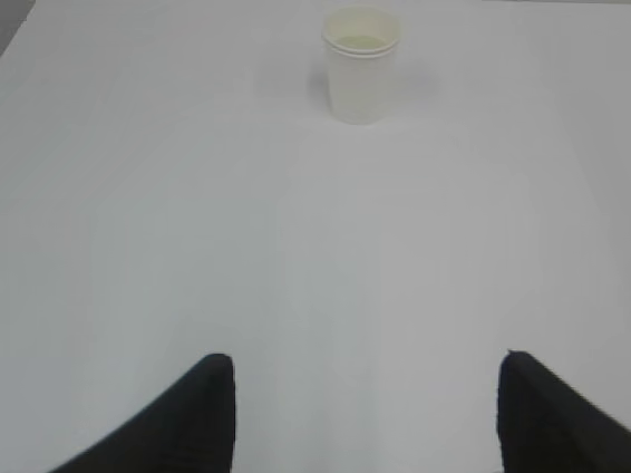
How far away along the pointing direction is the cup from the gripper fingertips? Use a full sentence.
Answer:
Looking down the gripper's axis, the fingertips are behind the cup by 43cm.
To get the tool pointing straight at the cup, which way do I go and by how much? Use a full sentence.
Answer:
To line the gripper up with the cup, it should move 0cm to the left and 8cm up.
